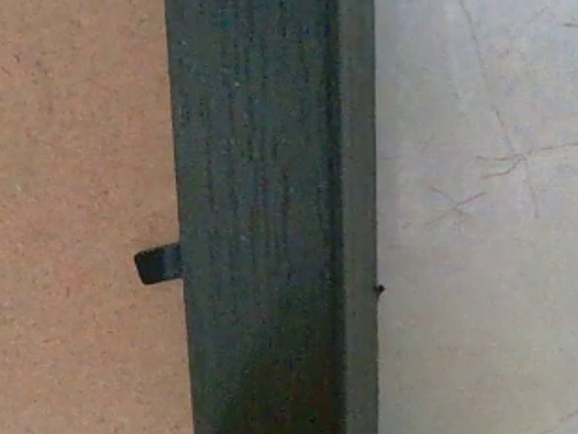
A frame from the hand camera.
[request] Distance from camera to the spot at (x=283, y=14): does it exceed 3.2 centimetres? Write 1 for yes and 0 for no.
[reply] 1
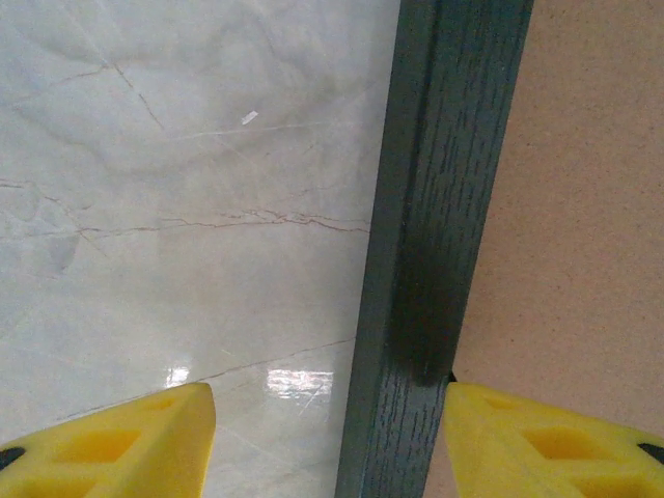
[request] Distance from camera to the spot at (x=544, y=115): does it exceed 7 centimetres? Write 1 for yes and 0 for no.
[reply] 1
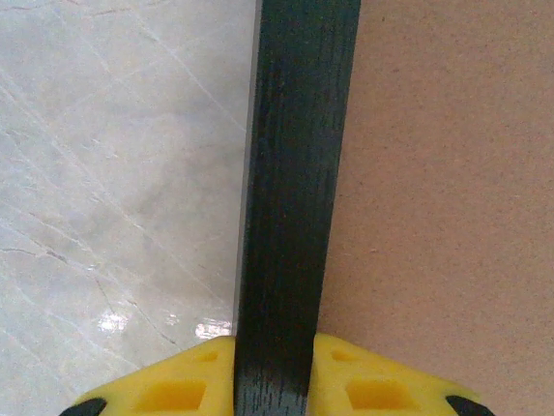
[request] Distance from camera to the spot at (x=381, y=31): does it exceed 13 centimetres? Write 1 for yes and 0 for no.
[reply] 0
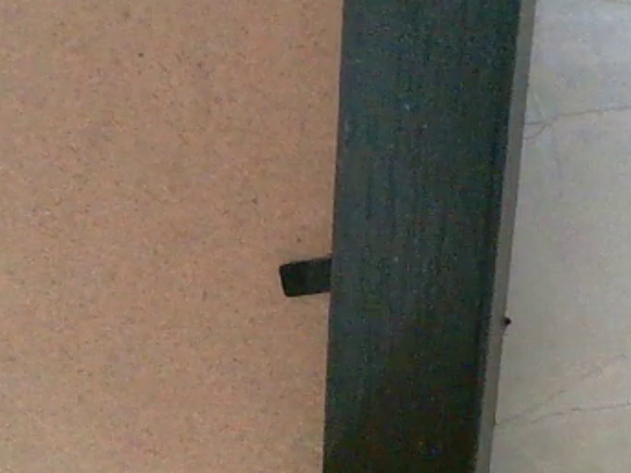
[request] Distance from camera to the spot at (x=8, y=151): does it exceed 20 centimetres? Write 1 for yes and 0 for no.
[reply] 0
